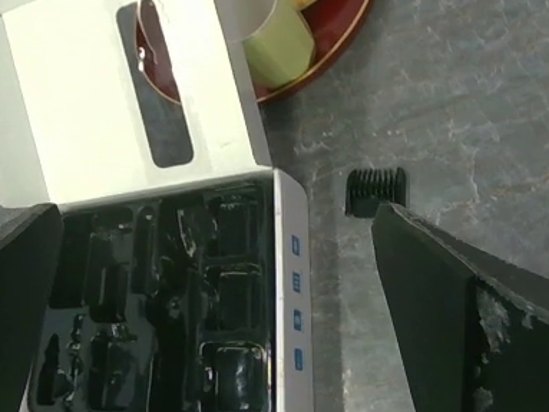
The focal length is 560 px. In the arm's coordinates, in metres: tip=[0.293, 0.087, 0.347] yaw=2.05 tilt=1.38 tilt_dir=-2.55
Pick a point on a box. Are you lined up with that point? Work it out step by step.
Box: pixel (76, 99)
Going straight down, the gripper lands at: (457, 348)
Error right in the picture ≈ -0.287 m
Error up in the picture ≈ 0.236 m
Picture right, in the arm's axes = (cos(yaw), sin(yaw)) = (cos(2.05), sin(2.05)) = (-0.461, 0.887)
Picture up, in the arm's axes = (-sin(yaw), cos(yaw)) = (-0.887, -0.461)
Move = error right · picture right + error up · picture up = -0.287 · (-0.461, 0.887) + 0.236 · (-0.887, -0.461) = (-0.077, -0.363) m
Goal = tip + move = (0.293, 0.087) + (-0.077, -0.363) = (0.216, -0.276) m
Length of the move = √((-0.077)² + (-0.363)²) = 0.371 m
Lined up (within 0.02 m)? 0.371 ≥ 0.02, so no
